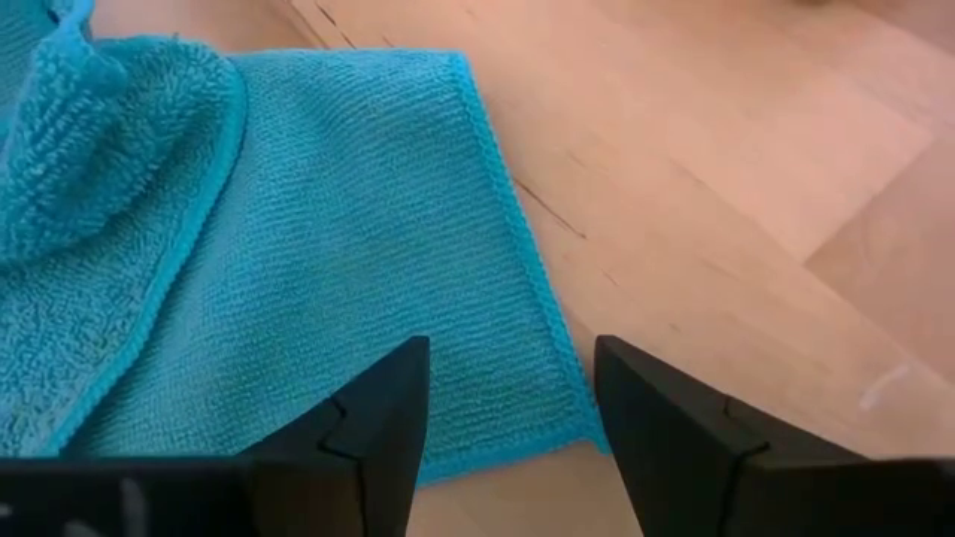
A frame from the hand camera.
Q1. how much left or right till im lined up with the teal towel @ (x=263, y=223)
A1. left 65 millimeters

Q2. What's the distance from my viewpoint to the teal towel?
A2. approximately 125 millimeters

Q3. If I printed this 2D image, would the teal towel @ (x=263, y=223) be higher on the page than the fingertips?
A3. yes

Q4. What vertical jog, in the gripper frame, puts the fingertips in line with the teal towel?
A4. up 23 millimeters

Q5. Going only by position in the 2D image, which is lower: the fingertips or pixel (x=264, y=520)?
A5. pixel (x=264, y=520)

